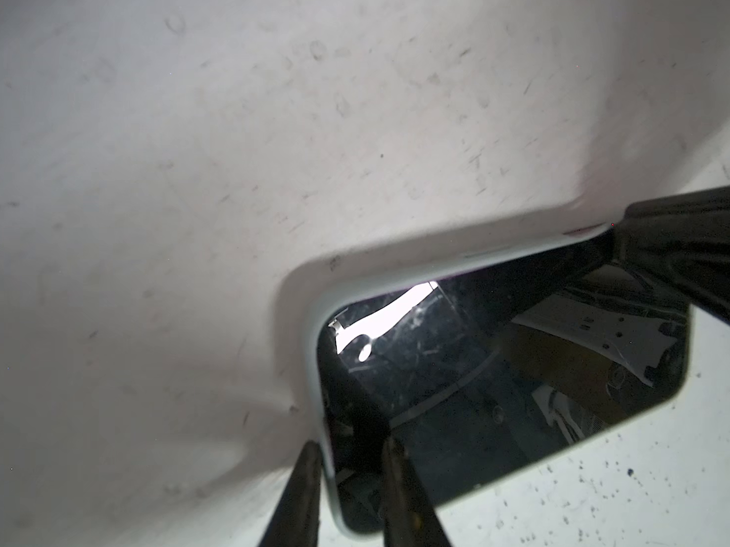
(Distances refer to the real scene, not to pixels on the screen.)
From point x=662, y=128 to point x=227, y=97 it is 143 mm.
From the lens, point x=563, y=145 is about 106 mm away.
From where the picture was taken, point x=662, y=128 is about 120 mm away.
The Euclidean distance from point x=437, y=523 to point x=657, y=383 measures 114 mm.
